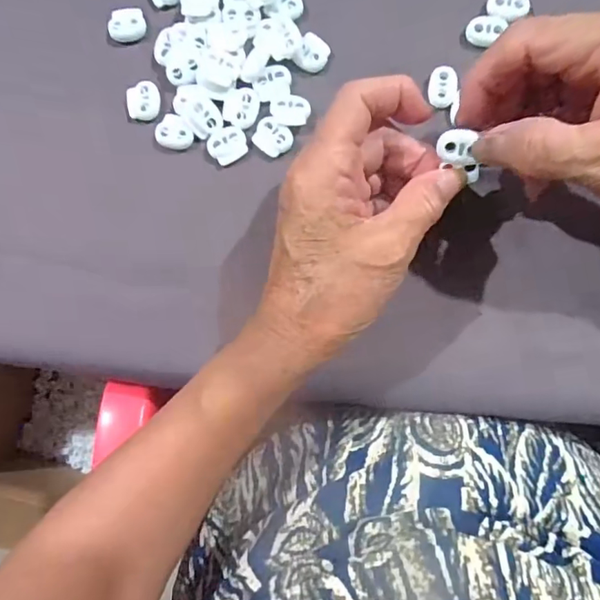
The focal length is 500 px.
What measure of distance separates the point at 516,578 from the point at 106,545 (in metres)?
0.18

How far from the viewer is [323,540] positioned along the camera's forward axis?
0.789 ft

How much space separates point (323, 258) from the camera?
21.3cm

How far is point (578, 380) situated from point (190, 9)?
0.976 feet

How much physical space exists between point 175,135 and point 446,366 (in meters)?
0.20

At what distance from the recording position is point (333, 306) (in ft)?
0.68

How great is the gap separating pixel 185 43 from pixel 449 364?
23.4 centimetres

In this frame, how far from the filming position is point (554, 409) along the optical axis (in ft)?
0.85

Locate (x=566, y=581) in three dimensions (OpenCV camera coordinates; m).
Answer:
(0.108, 0.113, 0.194)

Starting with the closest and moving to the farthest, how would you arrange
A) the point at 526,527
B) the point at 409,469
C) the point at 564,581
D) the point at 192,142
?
the point at 564,581 < the point at 526,527 < the point at 409,469 < the point at 192,142

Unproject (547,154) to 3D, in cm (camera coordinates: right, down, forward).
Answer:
(9.9, -5.8, 19.8)

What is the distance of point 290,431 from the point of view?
311 millimetres

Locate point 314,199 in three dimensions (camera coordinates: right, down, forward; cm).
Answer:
(0.6, -4.2, 21.1)

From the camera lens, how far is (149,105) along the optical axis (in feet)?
0.98

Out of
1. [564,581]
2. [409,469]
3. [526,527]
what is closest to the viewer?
[564,581]

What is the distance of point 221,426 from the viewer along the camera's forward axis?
8.76 inches

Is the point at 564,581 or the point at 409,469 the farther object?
the point at 409,469

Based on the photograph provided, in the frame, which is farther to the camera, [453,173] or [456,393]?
[456,393]

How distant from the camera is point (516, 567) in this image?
0.645 feet

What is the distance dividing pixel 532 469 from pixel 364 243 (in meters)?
0.15

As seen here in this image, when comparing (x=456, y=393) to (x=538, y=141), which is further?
(x=456, y=393)

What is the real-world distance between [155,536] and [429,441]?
0.475ft

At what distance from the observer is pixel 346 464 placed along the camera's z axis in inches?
10.52
